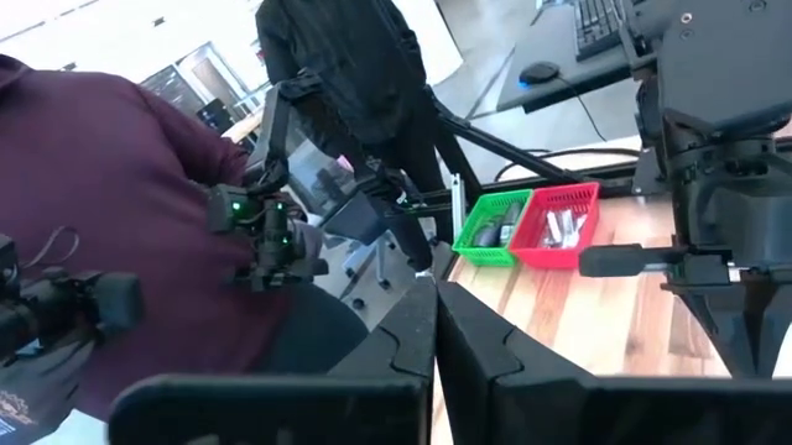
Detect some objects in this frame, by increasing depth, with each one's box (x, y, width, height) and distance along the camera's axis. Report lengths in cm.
red plastic basket: [509, 183, 90, 86], 67.1 cm
black computer mouse: [473, 222, 28, 25], 73.4 cm
green plastic basket: [453, 189, 79, 78], 78.8 cm
silver metal part: [450, 174, 17, 67], 82.3 cm
black computer mouse: [520, 62, 39, 22], 105.1 cm

